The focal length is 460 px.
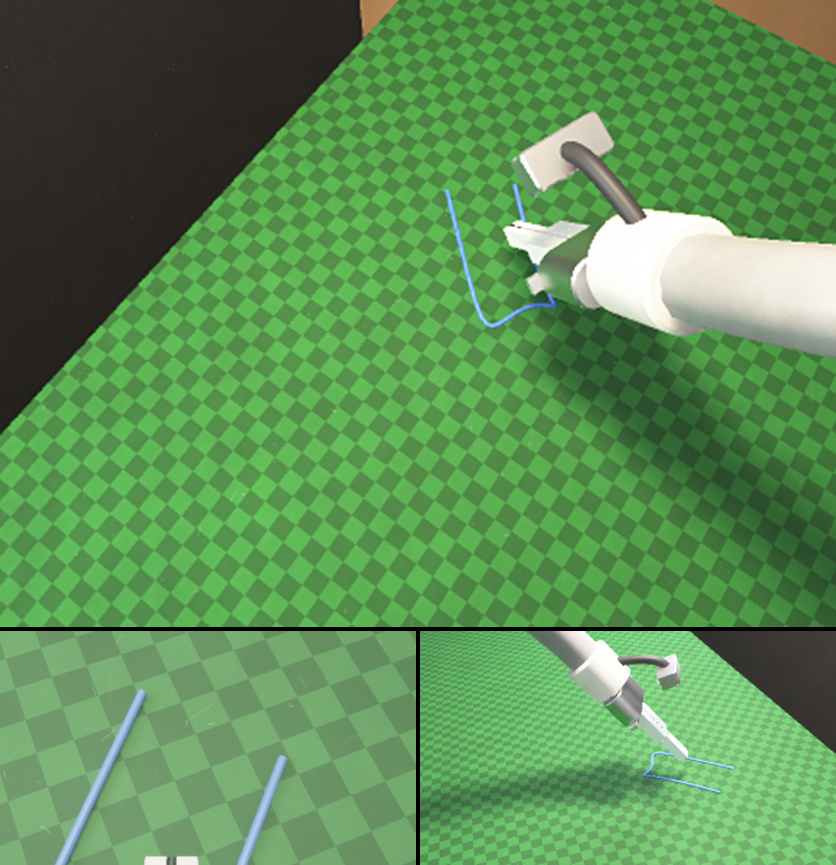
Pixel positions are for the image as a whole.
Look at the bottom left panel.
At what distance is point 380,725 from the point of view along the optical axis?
0.214 m

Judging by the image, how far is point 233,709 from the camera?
21.2 centimetres

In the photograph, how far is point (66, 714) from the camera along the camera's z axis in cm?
20.4

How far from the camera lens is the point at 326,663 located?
0.739ft

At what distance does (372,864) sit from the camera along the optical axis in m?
0.189

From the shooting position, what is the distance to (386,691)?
0.728 ft

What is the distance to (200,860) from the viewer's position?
0.602 ft

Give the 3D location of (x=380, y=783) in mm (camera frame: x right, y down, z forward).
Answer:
(74, 15, 203)

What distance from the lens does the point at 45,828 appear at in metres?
0.183

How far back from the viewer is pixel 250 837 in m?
0.185
